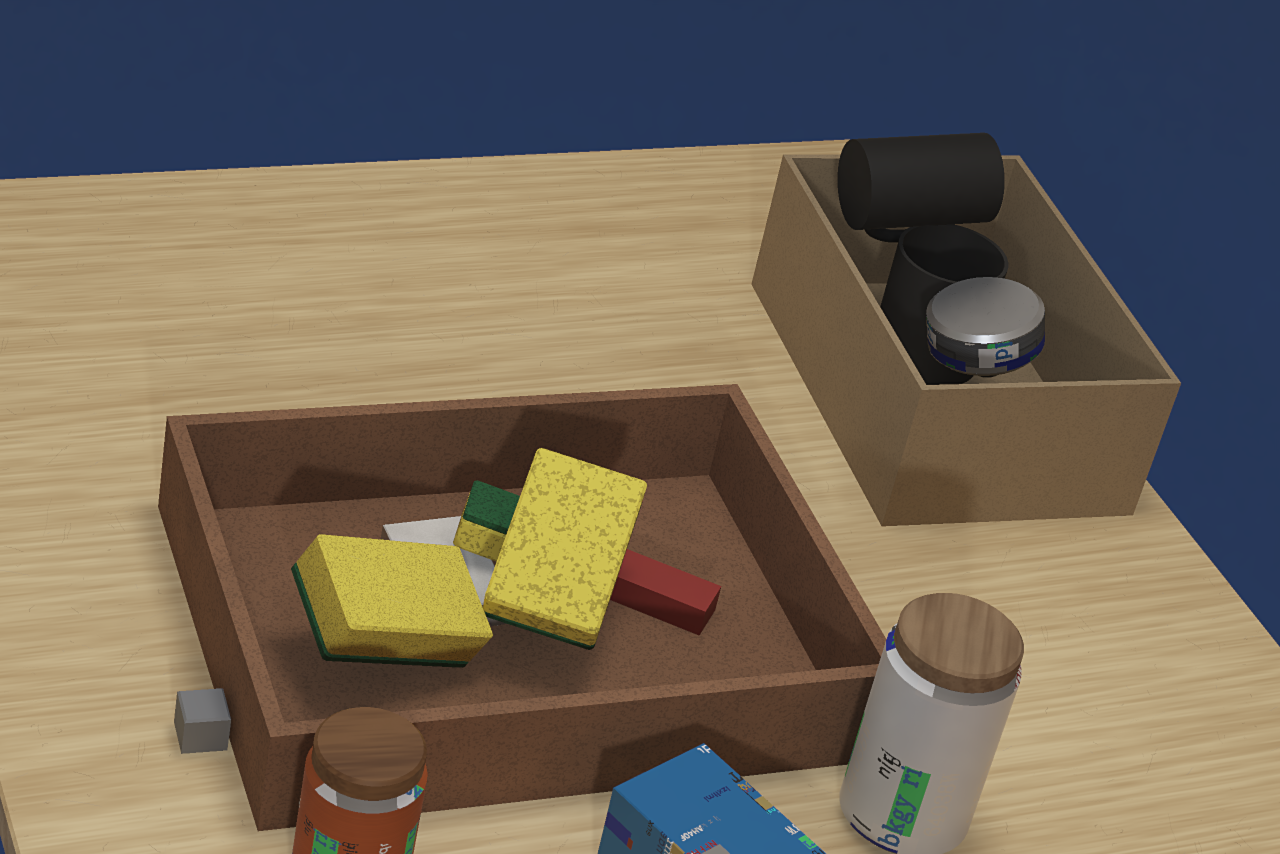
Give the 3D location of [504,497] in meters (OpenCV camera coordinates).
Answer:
(-0.089, 0.046, 1.795)

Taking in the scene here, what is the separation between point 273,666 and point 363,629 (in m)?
0.09

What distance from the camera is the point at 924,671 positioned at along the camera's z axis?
62.29 inches

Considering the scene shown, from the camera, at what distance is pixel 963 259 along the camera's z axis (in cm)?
209.8

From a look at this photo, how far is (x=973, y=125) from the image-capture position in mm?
4407

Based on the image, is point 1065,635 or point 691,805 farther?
point 1065,635

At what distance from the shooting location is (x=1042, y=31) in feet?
15.50

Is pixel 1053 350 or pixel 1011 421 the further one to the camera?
pixel 1053 350

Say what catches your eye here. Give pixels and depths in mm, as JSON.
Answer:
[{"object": "sponge", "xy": [390, 602], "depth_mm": 1659}]

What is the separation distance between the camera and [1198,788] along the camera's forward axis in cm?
176.2

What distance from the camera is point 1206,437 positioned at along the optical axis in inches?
149.61

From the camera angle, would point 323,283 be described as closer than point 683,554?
No

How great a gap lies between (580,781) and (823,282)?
0.52 meters

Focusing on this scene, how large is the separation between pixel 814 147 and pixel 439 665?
799 mm

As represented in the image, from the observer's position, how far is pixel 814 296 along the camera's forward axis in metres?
2.03

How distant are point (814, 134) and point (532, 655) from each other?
8.656 feet

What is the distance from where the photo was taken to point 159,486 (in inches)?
71.58

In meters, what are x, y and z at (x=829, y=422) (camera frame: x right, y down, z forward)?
(0.139, -0.003, 2.009)
